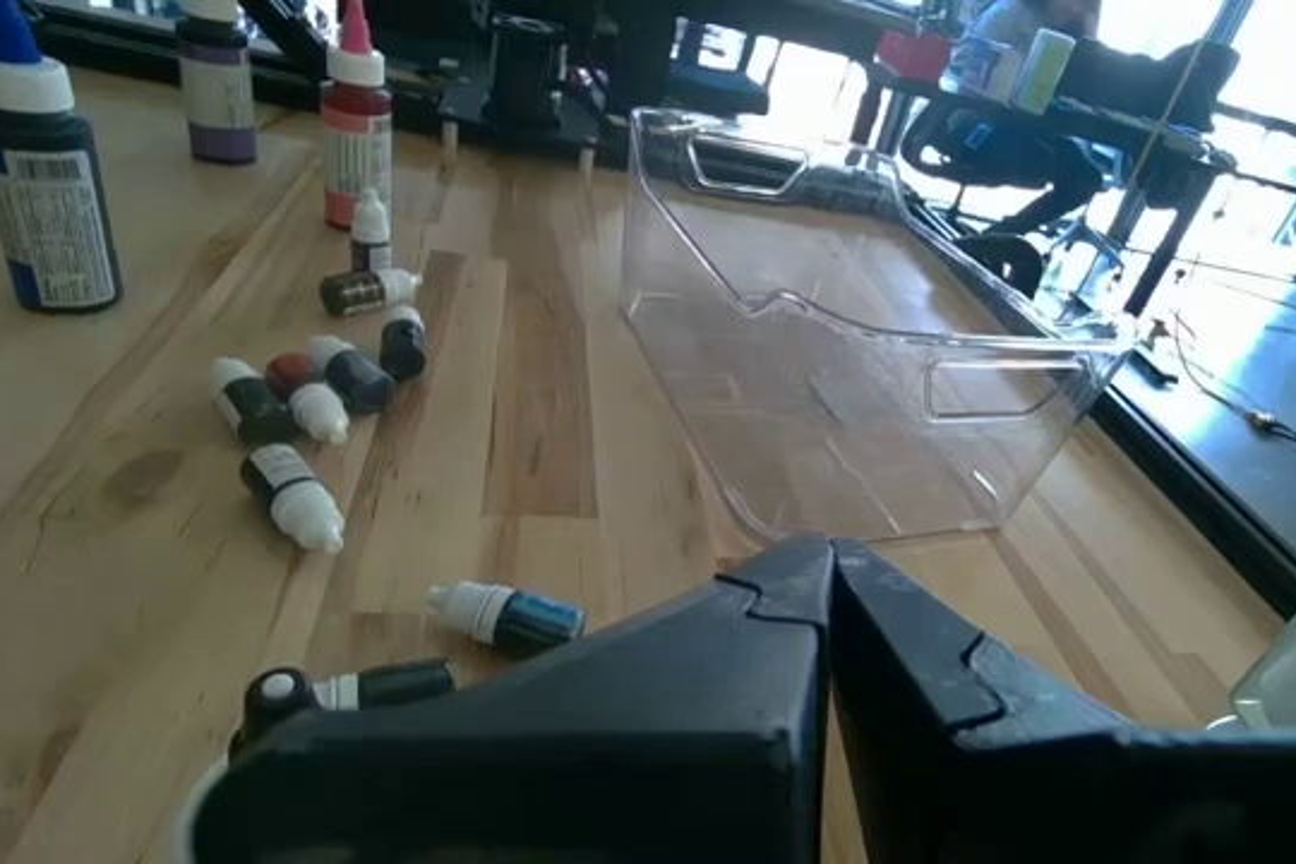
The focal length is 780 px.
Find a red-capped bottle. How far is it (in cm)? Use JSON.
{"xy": [354, 94], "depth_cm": 41.2}
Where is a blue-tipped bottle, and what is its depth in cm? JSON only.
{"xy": [39, 159], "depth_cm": 28.8}
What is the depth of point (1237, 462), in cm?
240.1
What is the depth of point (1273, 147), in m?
3.882
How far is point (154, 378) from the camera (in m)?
0.301
